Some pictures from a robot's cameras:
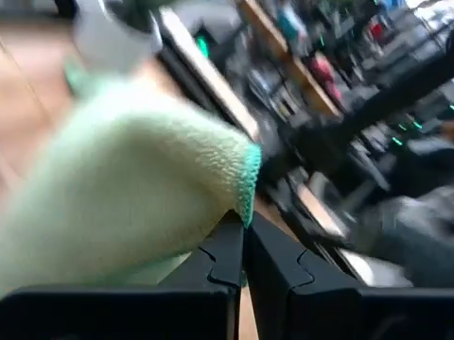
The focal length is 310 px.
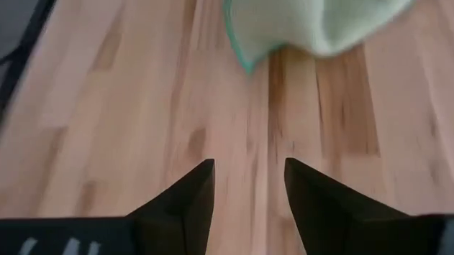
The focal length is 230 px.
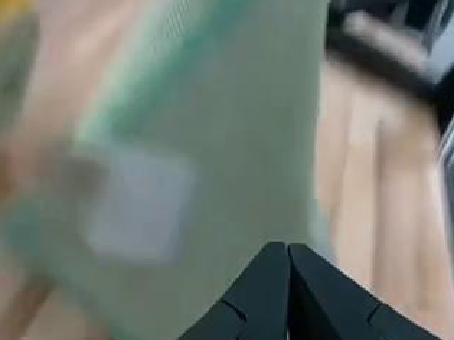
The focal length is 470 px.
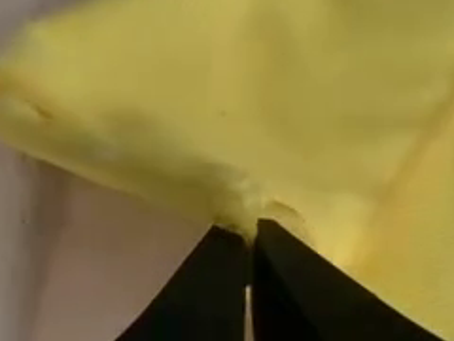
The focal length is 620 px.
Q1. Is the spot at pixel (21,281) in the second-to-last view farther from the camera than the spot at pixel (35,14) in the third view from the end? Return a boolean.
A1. False

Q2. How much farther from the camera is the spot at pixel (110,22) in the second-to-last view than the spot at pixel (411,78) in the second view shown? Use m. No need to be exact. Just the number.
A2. 0.29

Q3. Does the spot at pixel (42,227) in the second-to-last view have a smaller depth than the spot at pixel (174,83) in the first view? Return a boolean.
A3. True

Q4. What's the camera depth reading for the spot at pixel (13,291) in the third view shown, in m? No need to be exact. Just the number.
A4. 0.27

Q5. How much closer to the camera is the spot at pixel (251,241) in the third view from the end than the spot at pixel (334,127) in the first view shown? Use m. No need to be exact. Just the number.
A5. 0.31

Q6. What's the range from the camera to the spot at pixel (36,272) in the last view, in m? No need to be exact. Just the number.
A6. 0.21

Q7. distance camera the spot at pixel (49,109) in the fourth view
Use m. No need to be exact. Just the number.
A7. 0.19

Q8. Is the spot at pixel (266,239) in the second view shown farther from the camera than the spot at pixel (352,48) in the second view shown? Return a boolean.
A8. False

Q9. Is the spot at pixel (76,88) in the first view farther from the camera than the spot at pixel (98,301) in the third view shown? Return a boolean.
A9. True

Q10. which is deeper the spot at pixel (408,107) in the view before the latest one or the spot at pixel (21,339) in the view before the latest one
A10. spot at pixel (408,107) in the view before the latest one

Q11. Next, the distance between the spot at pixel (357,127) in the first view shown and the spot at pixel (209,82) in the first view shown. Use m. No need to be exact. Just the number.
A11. 0.27

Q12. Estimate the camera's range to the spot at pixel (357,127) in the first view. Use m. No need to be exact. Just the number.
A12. 0.46

